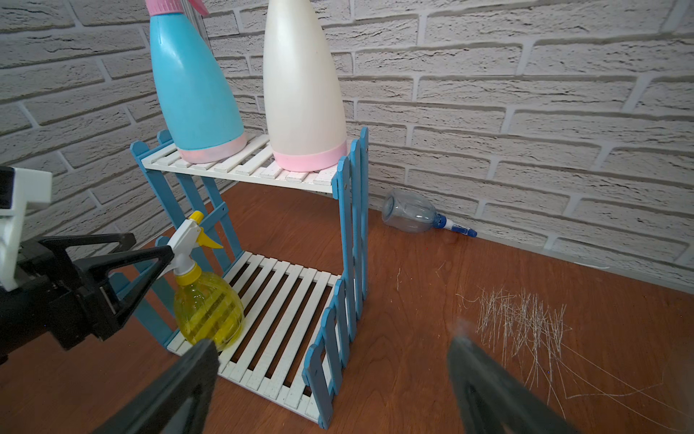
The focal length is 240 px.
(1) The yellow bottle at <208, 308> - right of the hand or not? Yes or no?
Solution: No.
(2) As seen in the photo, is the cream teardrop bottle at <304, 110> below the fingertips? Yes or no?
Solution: No.
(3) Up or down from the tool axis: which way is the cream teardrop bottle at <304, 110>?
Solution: Go up.
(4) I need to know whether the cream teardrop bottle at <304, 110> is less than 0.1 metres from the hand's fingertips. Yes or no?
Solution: No.
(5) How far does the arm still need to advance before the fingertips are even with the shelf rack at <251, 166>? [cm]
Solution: Roughly 21.2 centimetres.
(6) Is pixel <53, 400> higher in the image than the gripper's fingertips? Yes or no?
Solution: No.
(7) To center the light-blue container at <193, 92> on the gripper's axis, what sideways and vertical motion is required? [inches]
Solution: It's 6.1 inches left and 3.1 inches up.
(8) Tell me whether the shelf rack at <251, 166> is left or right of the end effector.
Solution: Left!
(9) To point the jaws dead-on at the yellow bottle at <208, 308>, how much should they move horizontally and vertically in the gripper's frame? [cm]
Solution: Move 18.6 centimetres left and 18.6 centimetres down.
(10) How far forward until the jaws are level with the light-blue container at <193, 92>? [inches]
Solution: Close to 8.9 inches.
